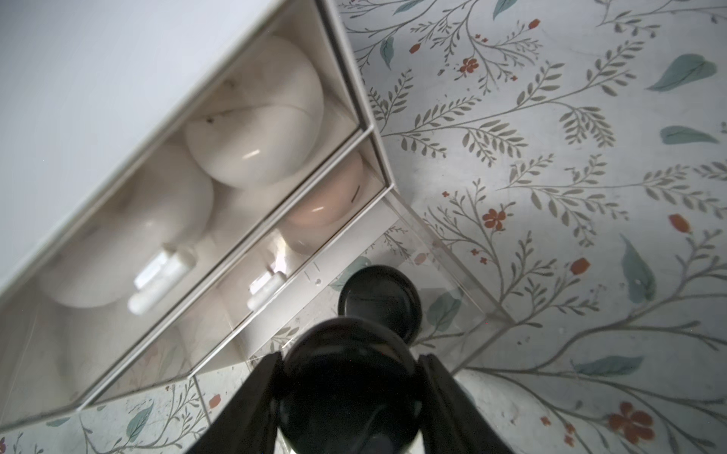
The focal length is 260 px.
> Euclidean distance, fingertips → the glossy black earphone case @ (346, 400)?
0.02 m
